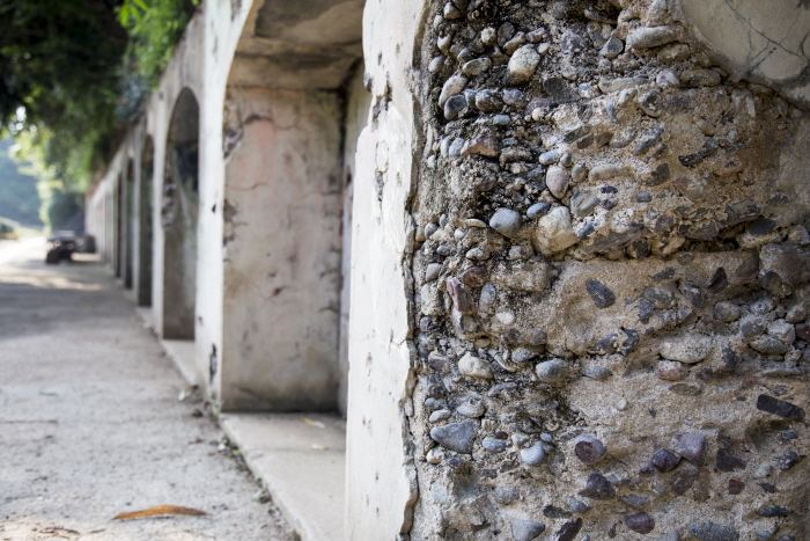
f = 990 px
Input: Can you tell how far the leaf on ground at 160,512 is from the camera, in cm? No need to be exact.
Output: ~298 cm.
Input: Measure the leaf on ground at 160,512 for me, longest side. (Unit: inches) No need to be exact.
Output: ~11 in.
